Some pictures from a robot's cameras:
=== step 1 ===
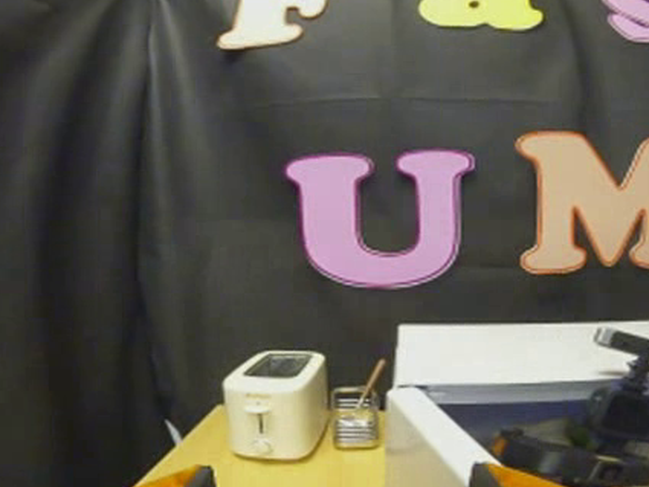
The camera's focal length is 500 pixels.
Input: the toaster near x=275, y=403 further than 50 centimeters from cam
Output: Yes
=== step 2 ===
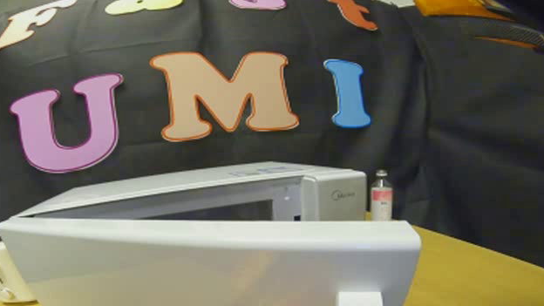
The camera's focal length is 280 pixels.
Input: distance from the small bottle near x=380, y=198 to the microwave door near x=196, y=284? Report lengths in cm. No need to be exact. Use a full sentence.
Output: Going straight from the small bottle near x=380, y=198 to the microwave door near x=196, y=284 covers 65 centimeters.
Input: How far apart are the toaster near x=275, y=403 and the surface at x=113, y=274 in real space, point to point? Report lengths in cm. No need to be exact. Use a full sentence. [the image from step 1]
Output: Going straight from the toaster near x=275, y=403 to the surface at x=113, y=274 covers 42 centimeters.
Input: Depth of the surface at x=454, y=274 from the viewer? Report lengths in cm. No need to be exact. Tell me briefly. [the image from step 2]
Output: The depth at the surface at x=454, y=274 is 40 centimeters.
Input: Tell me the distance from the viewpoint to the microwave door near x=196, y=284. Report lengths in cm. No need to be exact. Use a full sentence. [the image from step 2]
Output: Seen from the camera, the microwave door near x=196, y=284 lies at a depth of 13 centimeters.
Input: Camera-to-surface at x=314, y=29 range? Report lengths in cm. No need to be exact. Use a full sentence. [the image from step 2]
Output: The surface at x=314, y=29 lies at roughly 78 centimeters from the camera.
